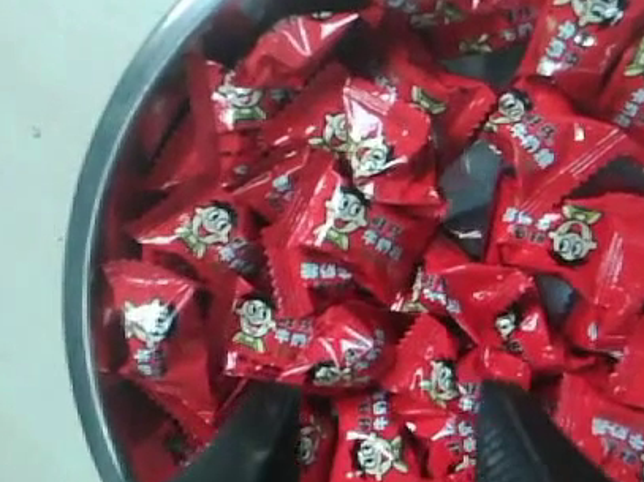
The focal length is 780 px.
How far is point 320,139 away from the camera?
21.0 centimetres

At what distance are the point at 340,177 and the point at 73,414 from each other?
0.451ft

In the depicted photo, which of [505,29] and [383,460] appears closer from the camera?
[505,29]

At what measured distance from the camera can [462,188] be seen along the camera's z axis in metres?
0.22

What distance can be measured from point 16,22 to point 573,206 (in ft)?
0.59

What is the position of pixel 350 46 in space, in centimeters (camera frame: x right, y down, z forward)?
(0.7, -5.0, 20.2)

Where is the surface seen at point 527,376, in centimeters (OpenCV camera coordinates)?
(5.5, 3.7, 20.6)

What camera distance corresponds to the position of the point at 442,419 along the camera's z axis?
0.725 ft

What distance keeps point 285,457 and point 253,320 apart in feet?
0.40

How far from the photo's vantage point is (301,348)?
0.22 meters

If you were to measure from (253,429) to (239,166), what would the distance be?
4.93 inches

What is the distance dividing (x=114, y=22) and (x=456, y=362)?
14.5 centimetres

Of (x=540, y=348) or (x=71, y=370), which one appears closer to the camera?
(x=540, y=348)

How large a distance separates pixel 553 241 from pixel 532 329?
0.03 meters

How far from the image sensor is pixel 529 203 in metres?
0.20

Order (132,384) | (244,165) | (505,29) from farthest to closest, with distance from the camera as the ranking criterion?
(132,384) > (244,165) > (505,29)

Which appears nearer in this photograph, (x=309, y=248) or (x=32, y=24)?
(x=309, y=248)

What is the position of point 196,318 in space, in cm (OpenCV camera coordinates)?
(-3.4, 2.1, 21.7)

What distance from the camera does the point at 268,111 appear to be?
0.689 ft

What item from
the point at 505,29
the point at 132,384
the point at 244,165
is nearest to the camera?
the point at 505,29

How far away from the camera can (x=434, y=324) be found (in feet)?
0.67

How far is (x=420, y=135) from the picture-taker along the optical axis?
19.2 cm

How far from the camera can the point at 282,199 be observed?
0.21 m
